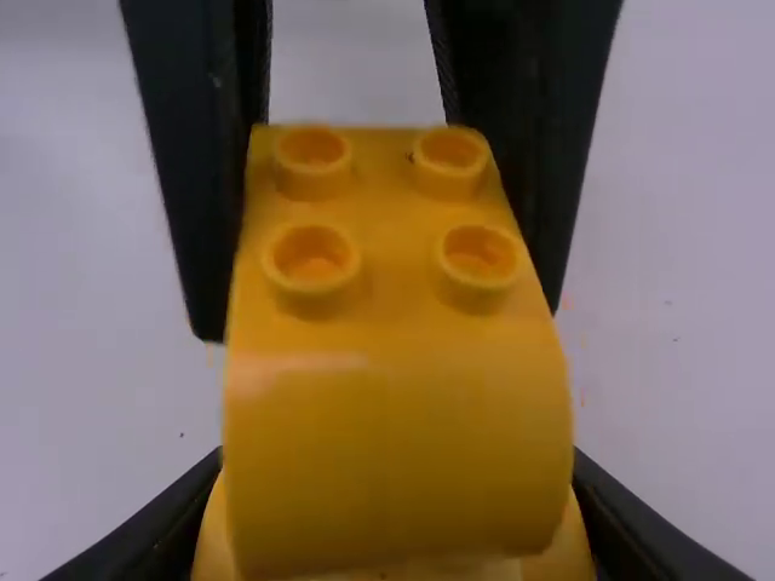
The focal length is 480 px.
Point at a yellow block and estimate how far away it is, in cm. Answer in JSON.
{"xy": [400, 449], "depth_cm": 4.2}
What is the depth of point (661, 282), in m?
0.132
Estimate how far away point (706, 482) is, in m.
0.100
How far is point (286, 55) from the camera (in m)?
0.210
